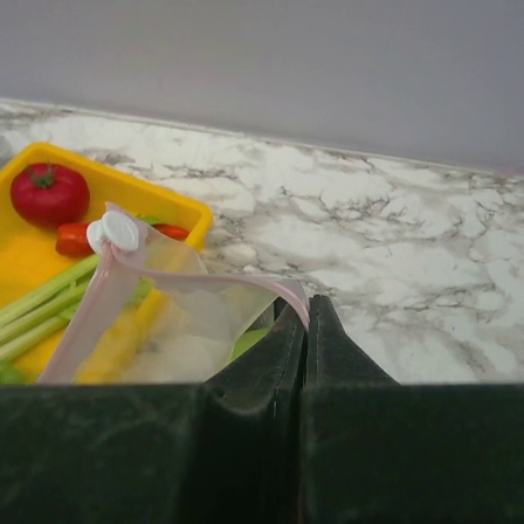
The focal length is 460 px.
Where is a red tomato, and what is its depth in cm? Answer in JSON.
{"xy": [50, 197], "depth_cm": 50.8}
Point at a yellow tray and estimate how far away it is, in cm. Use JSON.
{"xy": [4, 255], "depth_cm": 52.8}
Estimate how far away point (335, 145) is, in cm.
68.3
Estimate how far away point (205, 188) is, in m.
0.615
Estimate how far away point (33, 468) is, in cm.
3.1
